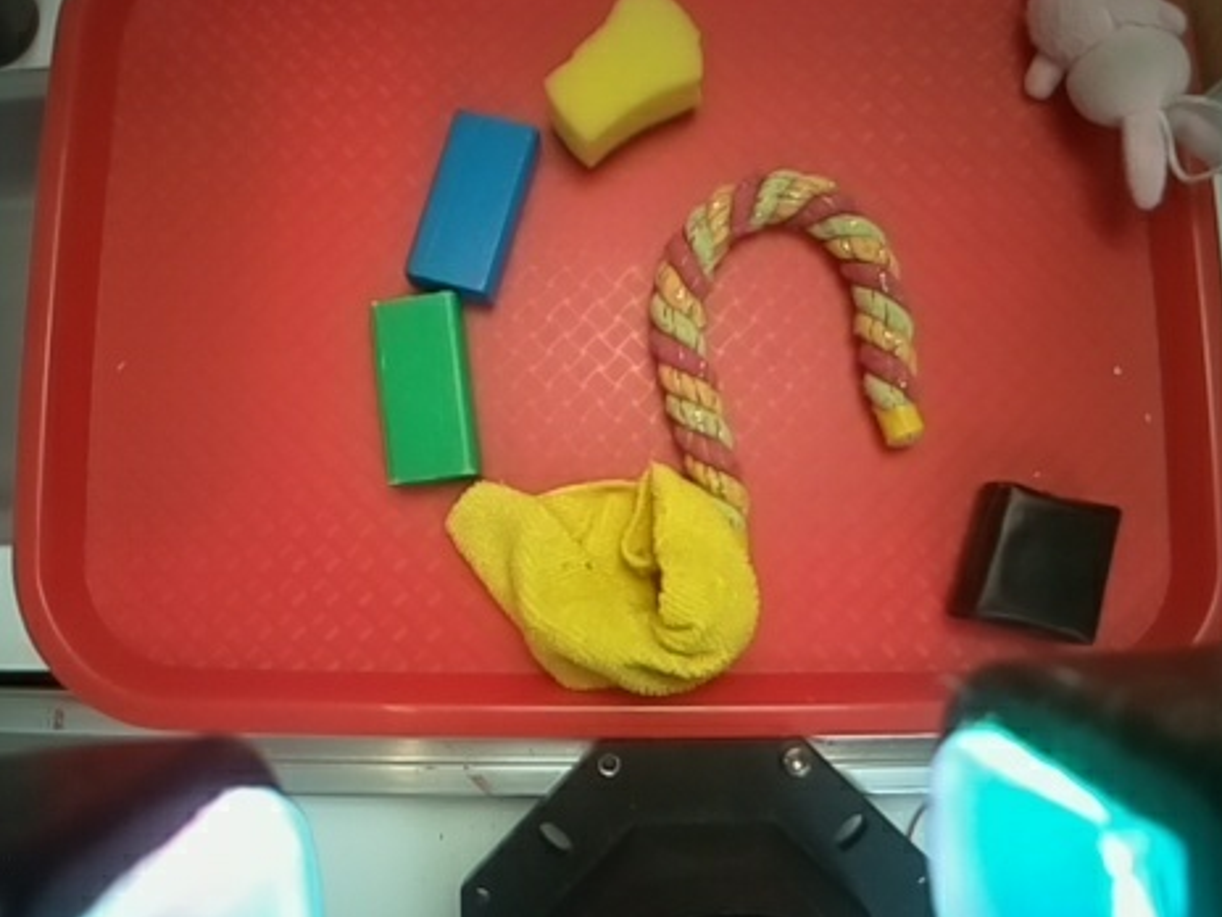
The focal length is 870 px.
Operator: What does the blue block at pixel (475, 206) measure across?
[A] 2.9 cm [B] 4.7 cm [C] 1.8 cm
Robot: A
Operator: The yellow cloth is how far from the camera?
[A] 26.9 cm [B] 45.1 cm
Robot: A
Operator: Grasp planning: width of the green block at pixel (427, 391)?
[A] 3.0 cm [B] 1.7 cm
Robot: A
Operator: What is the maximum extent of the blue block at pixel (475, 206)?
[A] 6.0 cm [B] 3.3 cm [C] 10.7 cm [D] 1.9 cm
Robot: A
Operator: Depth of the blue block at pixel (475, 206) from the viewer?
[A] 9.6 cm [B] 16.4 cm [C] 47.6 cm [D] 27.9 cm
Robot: D
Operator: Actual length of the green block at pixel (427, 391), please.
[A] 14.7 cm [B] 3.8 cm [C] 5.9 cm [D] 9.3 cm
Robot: C
